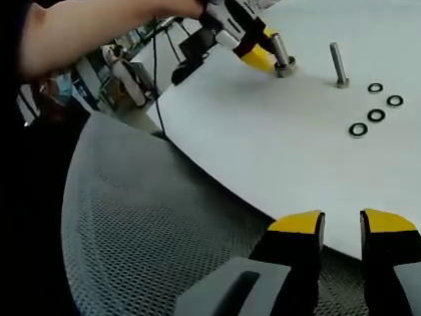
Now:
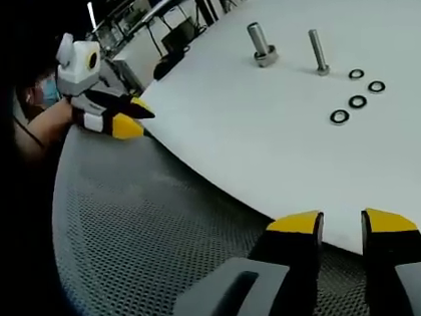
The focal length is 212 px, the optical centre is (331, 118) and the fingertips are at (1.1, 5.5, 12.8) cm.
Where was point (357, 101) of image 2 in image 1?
[376, 115]
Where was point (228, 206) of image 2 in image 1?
[241, 211]
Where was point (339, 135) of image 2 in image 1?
[357, 148]
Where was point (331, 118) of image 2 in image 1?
[350, 131]
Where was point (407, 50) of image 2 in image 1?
out of view
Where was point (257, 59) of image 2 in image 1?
[277, 70]
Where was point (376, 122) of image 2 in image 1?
[394, 136]
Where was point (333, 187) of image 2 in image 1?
[349, 197]
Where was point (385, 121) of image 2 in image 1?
[403, 135]
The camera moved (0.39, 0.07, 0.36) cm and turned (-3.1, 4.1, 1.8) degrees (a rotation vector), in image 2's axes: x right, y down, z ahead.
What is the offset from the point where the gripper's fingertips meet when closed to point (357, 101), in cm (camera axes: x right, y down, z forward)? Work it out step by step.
Match in image 1: (376, 115)
Lens distortion: small
Corrected for the turn = (376, 115) rotated by (3.1, -4.1, -1.8) degrees = (360, 102)
Parallax in x = 360 - 357 = 3 px, too small to triangulate
Estimated depth: about 22.5 cm
Right of the camera = (x - centre x) * depth / focal length = (357 - 331) * 22.5 / 212 = 2.8 cm
Down from the camera = (y - centre y) * depth / focal length = (101 - 118) * 22.5 / 212 = -1.8 cm
From the fingertips = (right, down, depth) - fingertips = (2.8, -1.8, 22.5) - (1.1, 5.5, 12.8) = (1.7, -7.3, 9.7) cm
Between the fingers? no
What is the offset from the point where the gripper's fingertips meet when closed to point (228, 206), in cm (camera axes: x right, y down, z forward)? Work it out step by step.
Match in image 1: (241, 211)
Lens distortion: too large to triangulate
Estimated depth: about 17.6 cm
Right of the camera: about -10.0 cm
Down from the camera: about 8.6 cm
From the fingertips = (right, down, depth) - fingertips = (-10.0, 8.6, 17.6) - (1.1, 5.5, 12.8) = (-11.1, 3.1, 4.8) cm
Between the fingers? no
